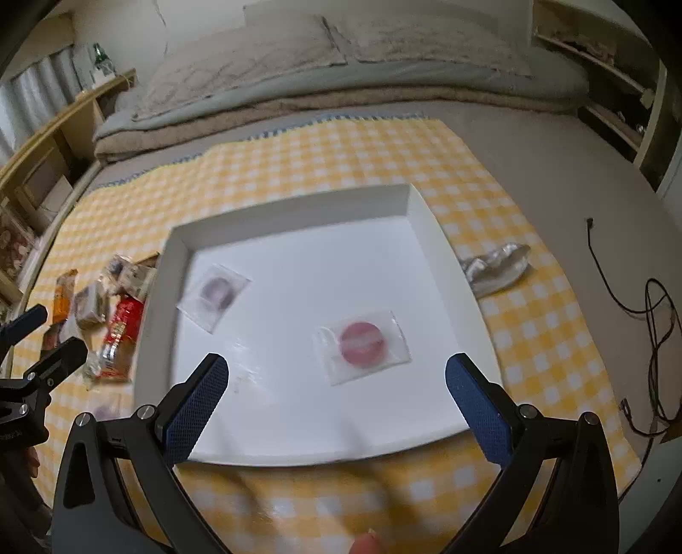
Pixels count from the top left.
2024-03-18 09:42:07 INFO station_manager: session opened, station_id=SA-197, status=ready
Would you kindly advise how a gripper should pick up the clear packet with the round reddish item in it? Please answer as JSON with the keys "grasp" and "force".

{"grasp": "pinch the flat clear edge of the packet, away from the round item", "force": "gentle"}

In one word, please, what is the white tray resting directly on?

Cloth

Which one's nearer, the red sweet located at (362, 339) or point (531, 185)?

The red sweet located at (362, 339) is nearer the lens.

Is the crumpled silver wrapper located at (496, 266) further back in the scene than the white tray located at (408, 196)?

No.

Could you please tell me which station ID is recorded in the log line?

The station ID recorded is SA-197.

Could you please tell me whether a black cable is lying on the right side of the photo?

Yes, a black cable is lying on the right side.

